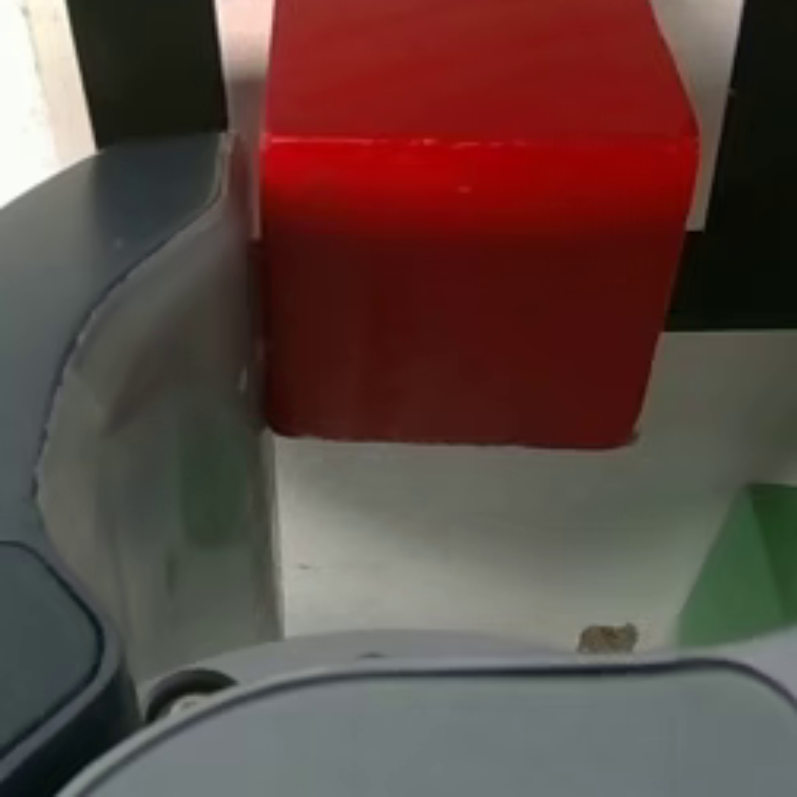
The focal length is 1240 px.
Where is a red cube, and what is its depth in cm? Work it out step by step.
Location: (482, 124)
Opposite edges: (260, 193), (690, 198)
Size in the image = √((690 − 260)² + (198 − 193)²) = 430 px
Real size ≈ 3.7 cm
Depth = focal length × real size / size in the image = 1240 × 3.7 / 430 = 10.7 cm
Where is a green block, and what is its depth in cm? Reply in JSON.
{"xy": [792, 551], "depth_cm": 18.5}
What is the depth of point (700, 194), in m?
0.159
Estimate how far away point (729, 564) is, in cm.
19.7
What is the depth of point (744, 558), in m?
0.192
